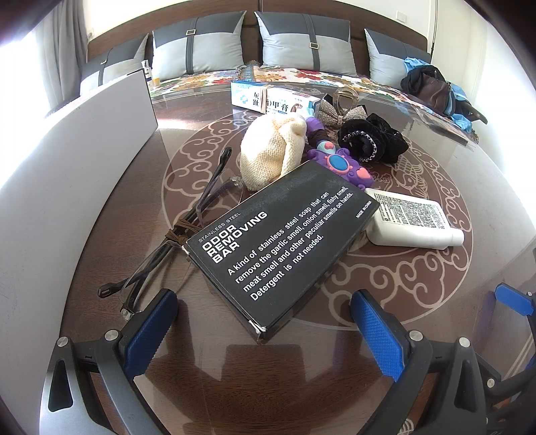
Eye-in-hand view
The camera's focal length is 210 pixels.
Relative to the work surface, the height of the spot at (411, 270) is 0 millimeters.
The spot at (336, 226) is 34 millimeters above the work surface.
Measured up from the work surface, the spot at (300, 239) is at 34 millimeters.
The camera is 116 millimeters above the work surface.
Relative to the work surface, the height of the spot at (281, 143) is 49 millimeters.
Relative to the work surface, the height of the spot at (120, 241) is 0 millimeters.
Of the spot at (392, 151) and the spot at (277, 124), the spot at (392, 151) is lower.
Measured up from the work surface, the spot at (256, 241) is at 34 millimeters.
